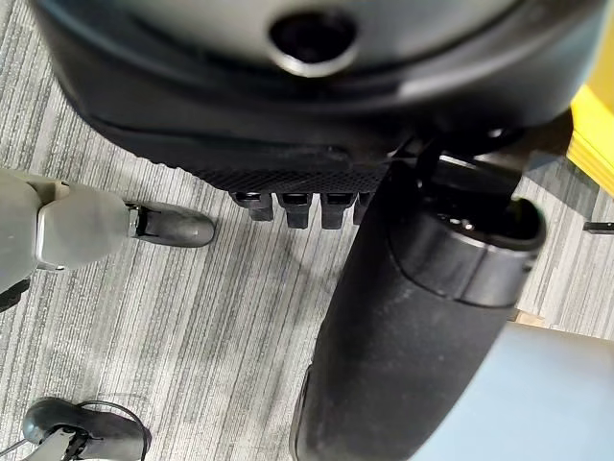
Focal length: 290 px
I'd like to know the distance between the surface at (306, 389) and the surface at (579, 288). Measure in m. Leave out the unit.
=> 1.398
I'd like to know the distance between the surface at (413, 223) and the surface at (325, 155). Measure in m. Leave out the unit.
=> 0.027
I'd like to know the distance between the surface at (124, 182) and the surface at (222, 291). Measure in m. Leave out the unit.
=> 0.250
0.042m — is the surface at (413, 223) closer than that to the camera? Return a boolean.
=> False
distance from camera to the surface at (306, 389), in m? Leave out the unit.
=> 0.109
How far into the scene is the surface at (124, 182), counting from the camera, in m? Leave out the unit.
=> 0.488
